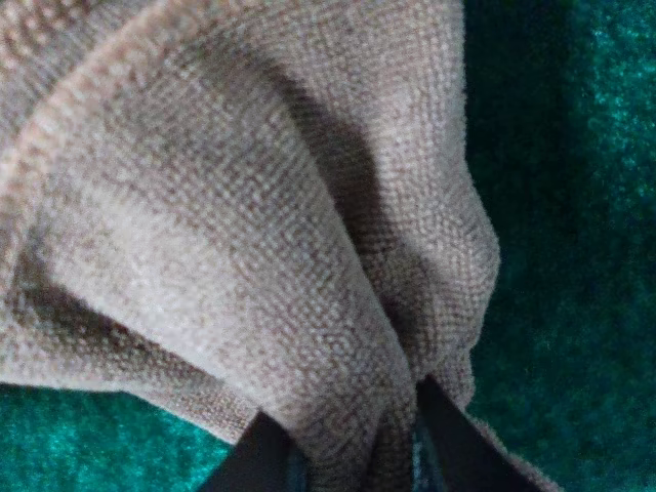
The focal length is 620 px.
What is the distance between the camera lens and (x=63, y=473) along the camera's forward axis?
0.192 meters

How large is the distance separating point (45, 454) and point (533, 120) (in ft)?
0.551

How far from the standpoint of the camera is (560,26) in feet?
0.465

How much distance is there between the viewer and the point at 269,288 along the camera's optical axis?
0.087 meters

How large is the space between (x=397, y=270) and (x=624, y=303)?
8.7cm

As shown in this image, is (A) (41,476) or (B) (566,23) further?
(A) (41,476)

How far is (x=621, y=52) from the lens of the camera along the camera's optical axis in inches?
5.64

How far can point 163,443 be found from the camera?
0.187m

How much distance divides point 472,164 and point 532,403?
0.240 ft

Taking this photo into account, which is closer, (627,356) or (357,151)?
(357,151)

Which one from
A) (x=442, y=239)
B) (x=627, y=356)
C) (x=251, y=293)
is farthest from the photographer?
(x=627, y=356)

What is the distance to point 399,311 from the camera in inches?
4.30

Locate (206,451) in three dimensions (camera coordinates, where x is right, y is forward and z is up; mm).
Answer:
(-37, 187, -61)

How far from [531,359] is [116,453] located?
125 millimetres

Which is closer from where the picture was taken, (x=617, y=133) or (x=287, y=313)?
(x=287, y=313)

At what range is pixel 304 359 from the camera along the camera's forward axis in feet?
0.287

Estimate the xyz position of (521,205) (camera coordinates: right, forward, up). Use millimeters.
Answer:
(48, 157, 10)

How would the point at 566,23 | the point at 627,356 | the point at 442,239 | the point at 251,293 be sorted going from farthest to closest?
the point at 627,356 > the point at 566,23 > the point at 442,239 > the point at 251,293

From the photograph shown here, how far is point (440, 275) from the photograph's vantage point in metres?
0.109

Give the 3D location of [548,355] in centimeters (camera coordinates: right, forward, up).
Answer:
(6.0, 17.3, -3.0)

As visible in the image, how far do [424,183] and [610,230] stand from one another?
0.252 ft

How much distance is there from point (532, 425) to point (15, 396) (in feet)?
0.491

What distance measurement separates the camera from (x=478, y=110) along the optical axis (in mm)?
148
